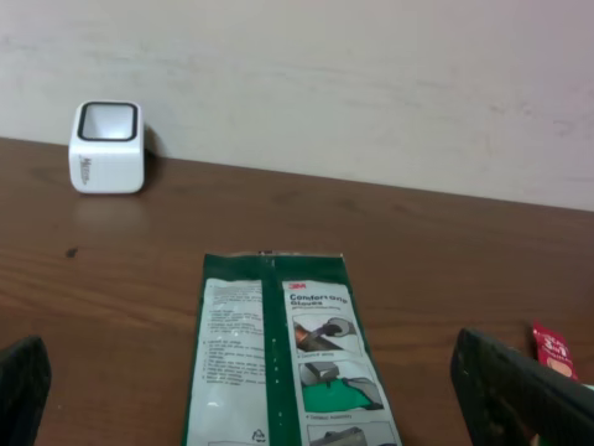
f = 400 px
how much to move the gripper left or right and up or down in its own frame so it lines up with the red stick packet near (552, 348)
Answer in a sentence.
The sideways and vertical offset from the gripper's axis to the red stick packet near (552, 348) is 25.7 centimeters to the right and 16.3 centimeters down.
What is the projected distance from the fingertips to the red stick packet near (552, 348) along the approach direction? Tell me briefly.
Roughly 18.8 centimeters ahead of the tips.
